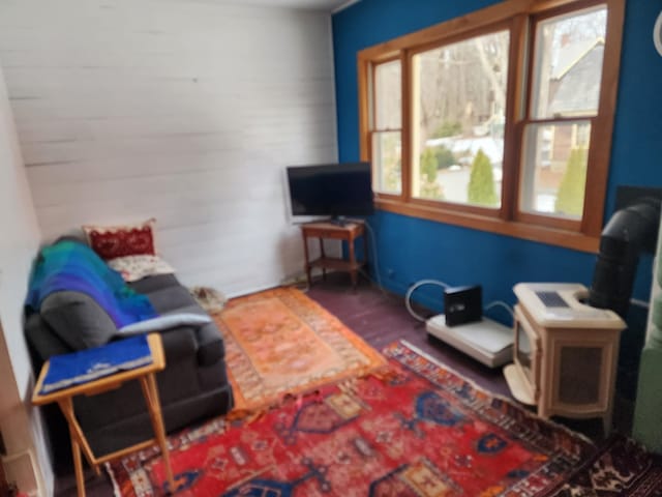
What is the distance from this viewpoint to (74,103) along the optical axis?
319cm

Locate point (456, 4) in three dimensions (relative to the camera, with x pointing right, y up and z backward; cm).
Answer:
(84, 163, -284)

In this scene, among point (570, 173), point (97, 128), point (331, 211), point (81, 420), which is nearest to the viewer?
point (81, 420)

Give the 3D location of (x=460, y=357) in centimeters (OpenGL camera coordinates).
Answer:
(84, -71, -275)

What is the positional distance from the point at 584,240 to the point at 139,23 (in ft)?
11.4

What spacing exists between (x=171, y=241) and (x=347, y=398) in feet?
7.25

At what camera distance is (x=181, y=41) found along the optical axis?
346 centimetres

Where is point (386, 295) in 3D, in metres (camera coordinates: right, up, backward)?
(0.51, -0.43, -3.88)

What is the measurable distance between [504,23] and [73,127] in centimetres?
312

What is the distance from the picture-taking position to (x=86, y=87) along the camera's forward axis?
10.5ft

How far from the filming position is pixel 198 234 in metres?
3.85

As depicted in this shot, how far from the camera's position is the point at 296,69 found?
401 cm

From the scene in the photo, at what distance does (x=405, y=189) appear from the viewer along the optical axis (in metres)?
3.66

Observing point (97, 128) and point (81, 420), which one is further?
point (97, 128)

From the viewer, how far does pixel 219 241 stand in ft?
13.0

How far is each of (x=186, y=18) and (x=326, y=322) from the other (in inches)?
107

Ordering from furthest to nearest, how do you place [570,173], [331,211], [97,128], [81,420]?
[331,211]
[97,128]
[570,173]
[81,420]

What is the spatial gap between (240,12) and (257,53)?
337 millimetres

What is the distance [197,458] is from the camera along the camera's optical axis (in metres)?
2.01

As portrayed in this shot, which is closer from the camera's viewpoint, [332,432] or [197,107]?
[332,432]

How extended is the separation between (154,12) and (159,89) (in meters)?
0.57

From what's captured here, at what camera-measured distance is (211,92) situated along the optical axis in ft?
12.0

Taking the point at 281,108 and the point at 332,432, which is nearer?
the point at 332,432
